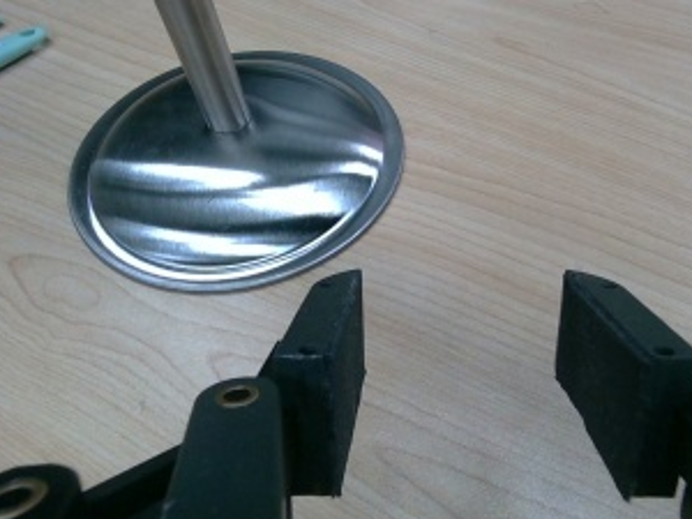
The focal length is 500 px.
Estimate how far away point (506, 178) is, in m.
0.223
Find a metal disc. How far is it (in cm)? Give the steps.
Position in the image: (211, 213)
Endpoints: (72, 214), (401, 131)
Span in pixels = √((401 − 72)² + (214 − 131)²) = 339 px
Actual span ≈ 14.4 cm
Depth = focal length × actual span / span in pixels = 500 × 14.4 / 339 = 21.2 cm
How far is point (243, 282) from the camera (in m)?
0.191
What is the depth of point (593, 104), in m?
0.250
